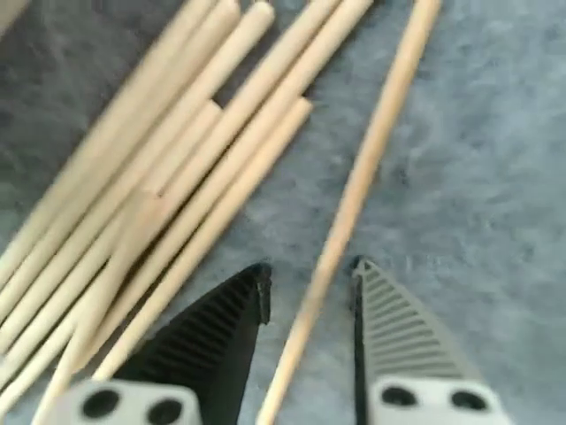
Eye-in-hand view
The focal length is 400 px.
In camera coordinates, the single chopstick @ [376, 163] has a depth of ten centimetres.
In this image, the depth of the point at [475, 349] is roughly thirteen centimetres.
Seen from the camera, the point at [342, 223] lies at a depth of eleven centimetres.
The point at [425, 304] and the point at [210, 319] differ in depth, and the closer of them is the point at [210, 319].
The point at [486, 204] lies at roughly eleven centimetres from the camera.
The range from the camera to the point at [146, 412] is seven centimetres.
The point at [529, 15] sits nine centimetres from the camera.
